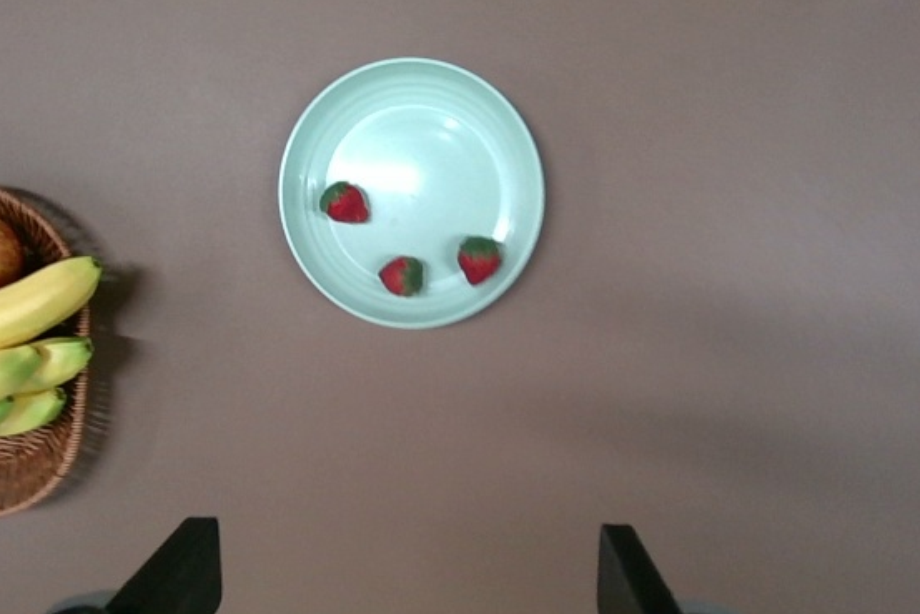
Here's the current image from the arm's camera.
The tool-frame vertical offset from the gripper line to the plate at x=415, y=130 comes out to 18 cm up.
The small red strawberry at x=343, y=202 lies roughly 35 cm from the fingertips.
